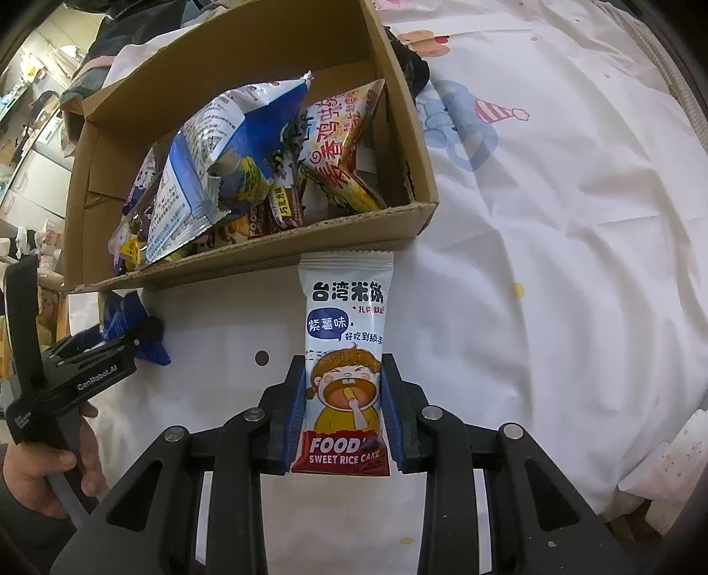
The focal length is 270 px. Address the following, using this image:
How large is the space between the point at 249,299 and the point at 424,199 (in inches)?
5.42

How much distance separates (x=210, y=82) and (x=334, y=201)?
0.182 meters

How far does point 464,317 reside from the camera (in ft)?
0.487

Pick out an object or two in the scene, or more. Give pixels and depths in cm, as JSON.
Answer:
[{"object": "white sweet rice cake packet", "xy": [345, 336], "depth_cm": 10.8}, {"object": "white printed cloth", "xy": [553, 221], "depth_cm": 14.3}]

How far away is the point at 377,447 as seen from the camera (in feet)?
0.308

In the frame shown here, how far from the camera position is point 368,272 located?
11.3 centimetres

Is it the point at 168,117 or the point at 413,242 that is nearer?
the point at 413,242

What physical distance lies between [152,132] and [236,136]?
0.236m

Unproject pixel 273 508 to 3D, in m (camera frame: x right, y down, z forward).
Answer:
(-0.050, 0.152, 0.145)

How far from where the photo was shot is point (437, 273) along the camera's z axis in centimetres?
15.9

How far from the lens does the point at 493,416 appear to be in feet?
0.423

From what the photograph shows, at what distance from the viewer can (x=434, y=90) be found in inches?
7.86

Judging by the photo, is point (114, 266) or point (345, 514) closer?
point (345, 514)

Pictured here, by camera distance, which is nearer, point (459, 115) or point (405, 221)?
point (405, 221)

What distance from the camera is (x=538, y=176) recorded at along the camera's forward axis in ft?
0.497

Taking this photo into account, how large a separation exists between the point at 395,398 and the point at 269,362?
0.109 metres

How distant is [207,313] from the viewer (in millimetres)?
192

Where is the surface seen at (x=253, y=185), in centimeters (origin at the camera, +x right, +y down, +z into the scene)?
(-4.1, -5.0, 11.4)
